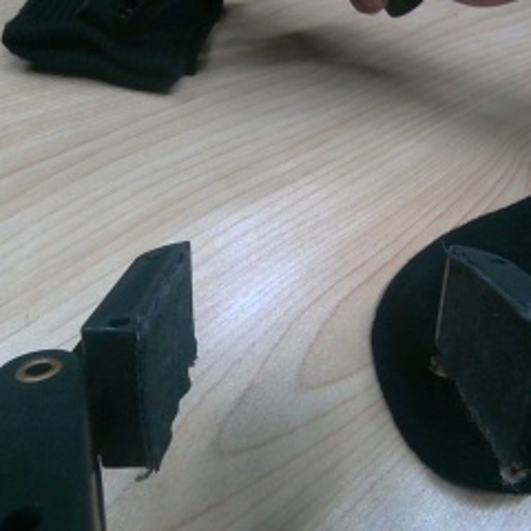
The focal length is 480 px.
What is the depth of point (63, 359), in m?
0.070
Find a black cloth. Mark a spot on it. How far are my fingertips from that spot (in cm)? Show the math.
Where the fingertips would meet: at (315, 297), depth: about 11.4 cm
Black cloth: at (69, 36), depth: about 20.1 cm
Forward = object depth - fingertip depth = 20.1 - 11.4 = 8.7 cm
Right of the fingertips: about -9.6 cm
Down from the fingertips: about -10.4 cm
Distance = sqrt(forward^2 + right^2 + down^2) = sqrt(8.7^2 + (-9.6)^2 + (-10.4)^2) = 16.6 cm
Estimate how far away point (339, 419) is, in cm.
12.7
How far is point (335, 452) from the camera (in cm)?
12.1
